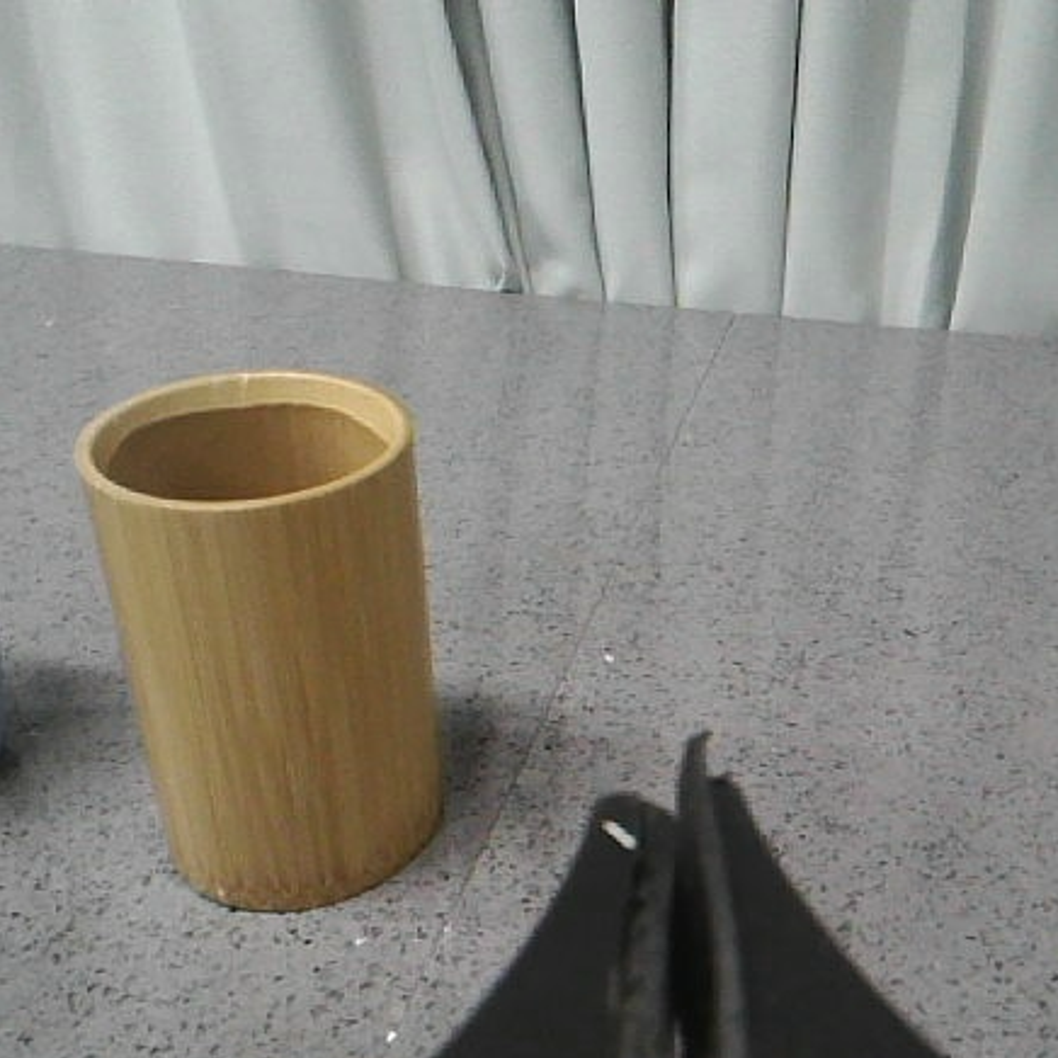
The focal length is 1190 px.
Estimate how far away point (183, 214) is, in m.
0.844
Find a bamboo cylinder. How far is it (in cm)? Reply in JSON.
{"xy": [214, 522], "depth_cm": 27.6}
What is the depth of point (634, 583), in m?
0.492
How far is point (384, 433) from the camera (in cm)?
32.4
